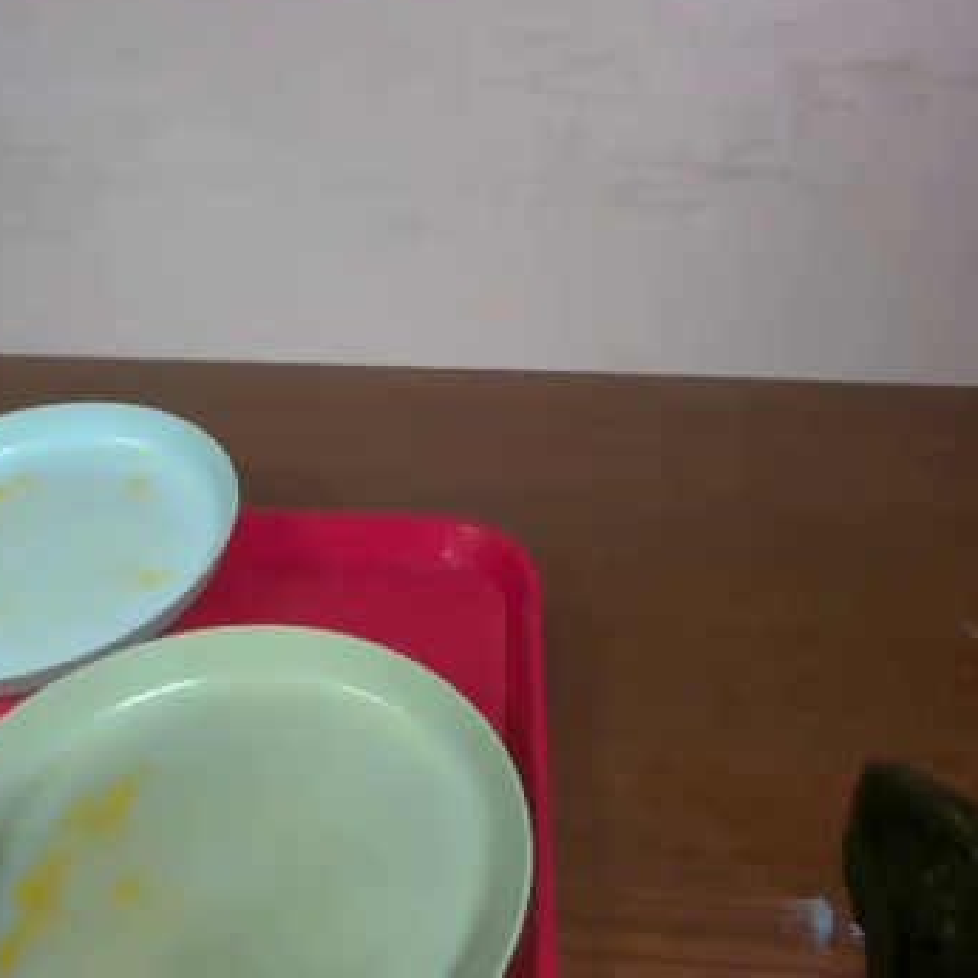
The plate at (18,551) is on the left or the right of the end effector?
left
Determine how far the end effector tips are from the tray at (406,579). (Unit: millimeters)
321 millimeters
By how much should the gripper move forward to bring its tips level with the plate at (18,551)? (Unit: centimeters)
29.6 centimeters
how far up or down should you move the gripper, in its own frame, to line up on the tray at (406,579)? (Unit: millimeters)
149 millimeters down
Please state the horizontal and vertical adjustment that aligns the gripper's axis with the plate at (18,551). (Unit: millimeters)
180 millimeters to the left / 141 millimeters down
